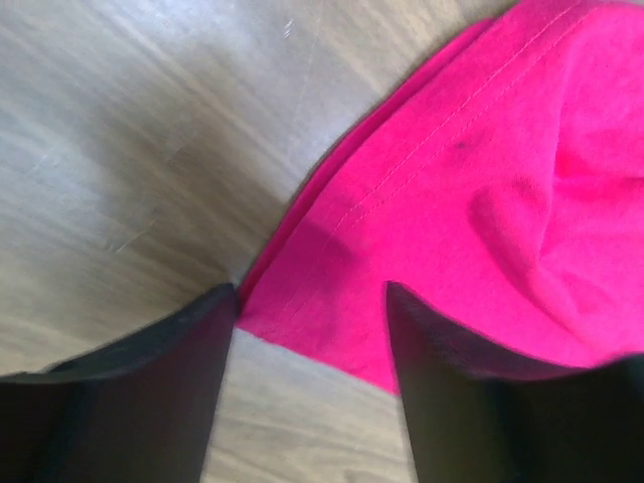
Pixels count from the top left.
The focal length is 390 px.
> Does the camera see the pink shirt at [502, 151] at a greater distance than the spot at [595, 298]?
no
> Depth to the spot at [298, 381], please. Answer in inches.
The camera is 7.0 in from the spot at [298, 381].
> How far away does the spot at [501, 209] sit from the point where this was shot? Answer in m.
Close to 0.165 m.
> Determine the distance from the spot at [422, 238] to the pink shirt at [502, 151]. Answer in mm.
That's roughly 46 mm.
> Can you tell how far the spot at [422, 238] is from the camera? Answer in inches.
The spot at [422, 238] sits about 6.5 in away.
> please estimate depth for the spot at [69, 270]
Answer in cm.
It's 12.9 cm away.
